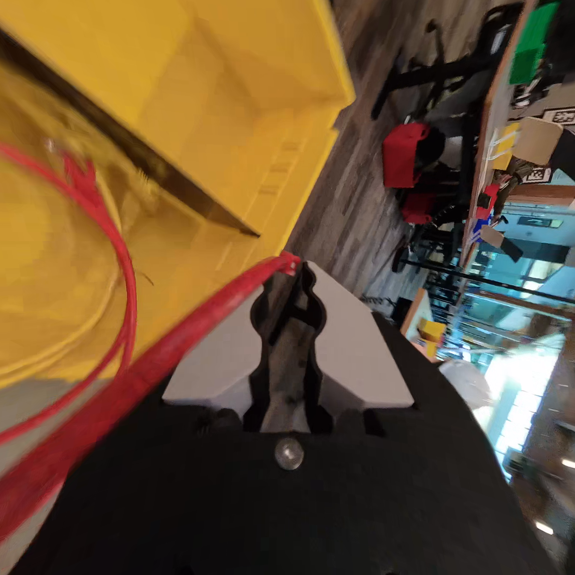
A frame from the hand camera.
Seen from the camera, the spot at (x=223, y=109) lies at a depth of 0.2 m.
The spot at (x=570, y=365) and the spot at (x=505, y=409) sit about 1.5 m from each other.
In the real scene, the spot at (x=556, y=331) and the spot at (x=223, y=109) are separated by 7.4 m, point to point.
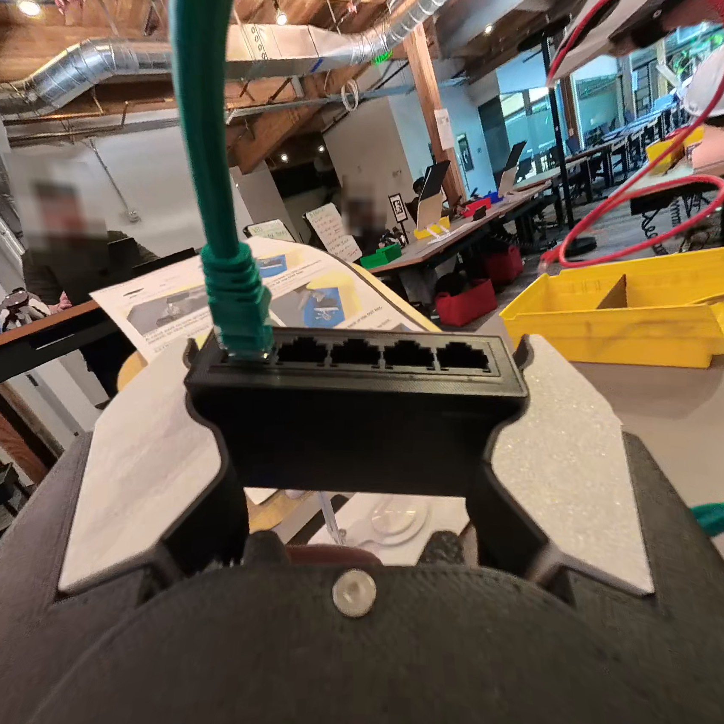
Seen from the camera, the spot at (x=415, y=238) lies at a depth of 3.2 m.
The spot at (x=167, y=281) and the spot at (x=415, y=368) sit about 0.5 m from each other.
In the real scene, the spot at (x=82, y=10) and the spot at (x=225, y=372) are separated by 4.6 m, point to point.
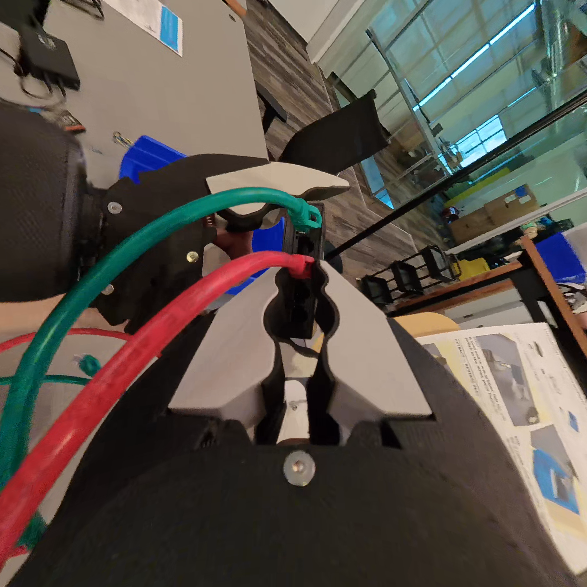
Seen from the camera, the spot at (x=307, y=40) lies at a depth of 4.1 m.
The spot at (x=369, y=250) and the spot at (x=378, y=289) sit about 0.6 m from each other.
In the real scene, the spot at (x=307, y=40) and the spot at (x=328, y=246) are separated by 4.2 m, point to point.
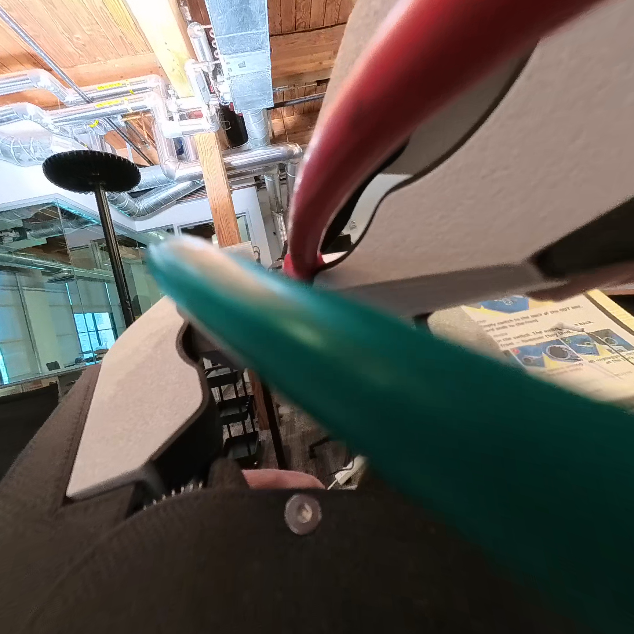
Seen from the camera, the spot at (x=220, y=183) lies at a depth of 2.5 m.
The spot at (x=61, y=384) and the spot at (x=91, y=81) sit about 3.9 m from each other.
In the real scene, the spot at (x=28, y=47) and the spot at (x=104, y=166) are separated by 2.0 m, point to point.
